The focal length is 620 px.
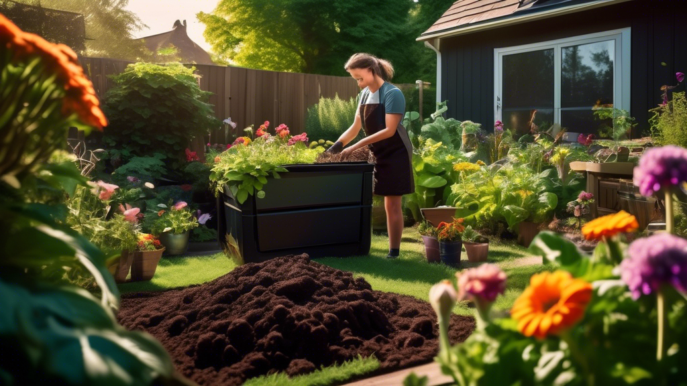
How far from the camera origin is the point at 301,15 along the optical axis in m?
24.0

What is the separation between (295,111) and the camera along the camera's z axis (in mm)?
12484

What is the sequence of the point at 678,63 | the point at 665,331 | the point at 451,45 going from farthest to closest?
the point at 451,45, the point at 678,63, the point at 665,331

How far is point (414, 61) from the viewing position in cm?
2378

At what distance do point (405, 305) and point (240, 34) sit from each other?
24335 millimetres

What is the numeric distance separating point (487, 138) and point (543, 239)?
23.7 ft

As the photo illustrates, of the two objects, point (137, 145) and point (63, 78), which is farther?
point (137, 145)

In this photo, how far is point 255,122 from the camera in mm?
11406

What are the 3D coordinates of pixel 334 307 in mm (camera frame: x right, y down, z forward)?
(-44, 560, 3000)

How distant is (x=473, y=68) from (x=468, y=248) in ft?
16.1

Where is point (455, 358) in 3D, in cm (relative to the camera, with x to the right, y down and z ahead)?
(20, 29, 109)

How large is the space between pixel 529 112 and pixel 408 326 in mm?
6204

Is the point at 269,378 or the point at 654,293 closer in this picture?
the point at 654,293

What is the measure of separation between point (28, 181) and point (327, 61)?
23.4 m

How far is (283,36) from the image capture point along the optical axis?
24.8m

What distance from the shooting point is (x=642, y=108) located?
23.7 feet

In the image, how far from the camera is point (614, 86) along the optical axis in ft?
24.8

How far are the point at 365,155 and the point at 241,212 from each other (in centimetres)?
143

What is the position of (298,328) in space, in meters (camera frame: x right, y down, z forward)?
(-0.20, 0.61, 2.76)

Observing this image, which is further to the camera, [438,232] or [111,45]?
[111,45]

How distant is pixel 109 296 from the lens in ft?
3.79

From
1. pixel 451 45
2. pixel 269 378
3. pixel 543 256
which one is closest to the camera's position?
pixel 543 256

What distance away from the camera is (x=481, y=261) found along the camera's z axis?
205 inches
